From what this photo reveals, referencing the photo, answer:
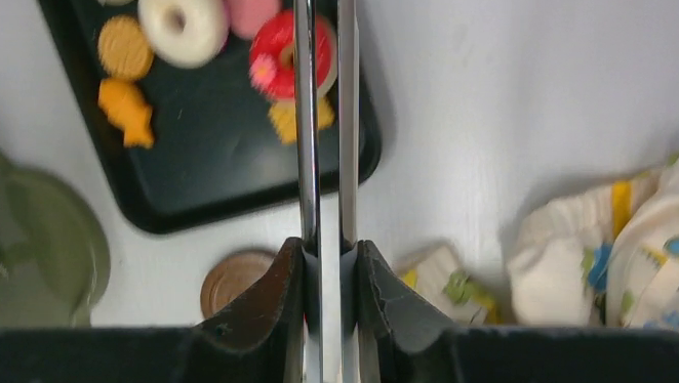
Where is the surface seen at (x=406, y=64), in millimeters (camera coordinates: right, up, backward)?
(50, 96, -334)

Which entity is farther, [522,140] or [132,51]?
[132,51]

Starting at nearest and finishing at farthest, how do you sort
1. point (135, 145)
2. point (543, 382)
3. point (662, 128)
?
point (543, 382) < point (662, 128) < point (135, 145)

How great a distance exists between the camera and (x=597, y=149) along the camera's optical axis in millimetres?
321

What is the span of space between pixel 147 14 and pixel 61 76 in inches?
5.08

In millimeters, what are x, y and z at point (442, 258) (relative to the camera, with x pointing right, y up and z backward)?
(80, -52, -346)

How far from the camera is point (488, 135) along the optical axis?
0.334 metres

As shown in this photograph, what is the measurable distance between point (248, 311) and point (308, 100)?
64mm

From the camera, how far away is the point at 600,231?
311 millimetres

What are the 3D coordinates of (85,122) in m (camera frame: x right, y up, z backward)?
(-0.215, 0.059, -0.373)

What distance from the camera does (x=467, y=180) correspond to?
13.57 inches

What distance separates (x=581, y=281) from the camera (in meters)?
0.295

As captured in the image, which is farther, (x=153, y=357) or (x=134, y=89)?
(x=134, y=89)

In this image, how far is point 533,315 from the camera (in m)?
0.308

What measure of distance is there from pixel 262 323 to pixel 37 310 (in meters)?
0.499

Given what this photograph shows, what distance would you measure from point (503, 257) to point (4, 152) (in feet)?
1.548

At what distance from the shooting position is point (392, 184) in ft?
1.173

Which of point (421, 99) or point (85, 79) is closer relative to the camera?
point (421, 99)

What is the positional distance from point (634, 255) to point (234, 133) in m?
0.309

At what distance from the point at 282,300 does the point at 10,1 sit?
450 mm

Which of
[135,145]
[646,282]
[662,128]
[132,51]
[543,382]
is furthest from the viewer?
[135,145]

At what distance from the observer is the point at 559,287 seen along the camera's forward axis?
0.298 metres

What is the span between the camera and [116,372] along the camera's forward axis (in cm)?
3.2
